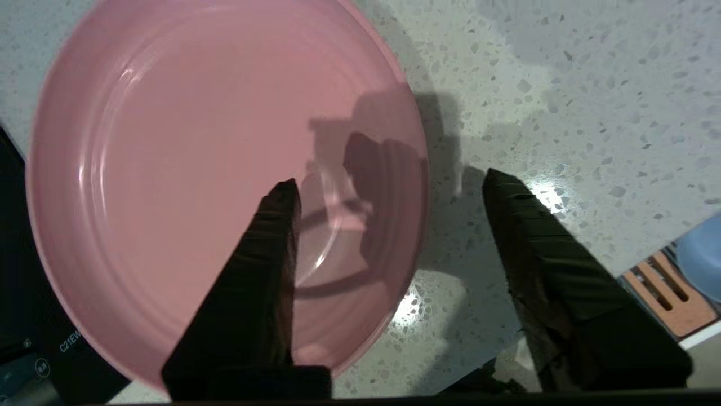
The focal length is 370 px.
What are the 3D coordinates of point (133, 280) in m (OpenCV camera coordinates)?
(-0.125, 0.041, 0.202)

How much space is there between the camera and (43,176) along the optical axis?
19.0cm

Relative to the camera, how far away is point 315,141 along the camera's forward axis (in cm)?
17.5

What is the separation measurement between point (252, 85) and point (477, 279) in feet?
0.465

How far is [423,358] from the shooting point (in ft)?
0.551

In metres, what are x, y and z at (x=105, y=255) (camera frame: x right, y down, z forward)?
(-0.141, 0.027, 0.202)

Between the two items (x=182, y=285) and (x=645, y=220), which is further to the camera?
(x=182, y=285)

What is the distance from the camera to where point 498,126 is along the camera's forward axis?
155 mm

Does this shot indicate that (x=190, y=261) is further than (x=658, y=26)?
Yes

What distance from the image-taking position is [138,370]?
179mm

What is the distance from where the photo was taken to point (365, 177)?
16.8cm

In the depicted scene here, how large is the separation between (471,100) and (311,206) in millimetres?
87

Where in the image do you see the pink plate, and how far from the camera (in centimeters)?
[196,170], 19.3 centimeters

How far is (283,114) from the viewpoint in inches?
7.03

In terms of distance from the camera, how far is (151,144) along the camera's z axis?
0.651ft

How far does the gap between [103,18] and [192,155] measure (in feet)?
0.254

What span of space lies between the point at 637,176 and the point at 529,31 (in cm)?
7.3
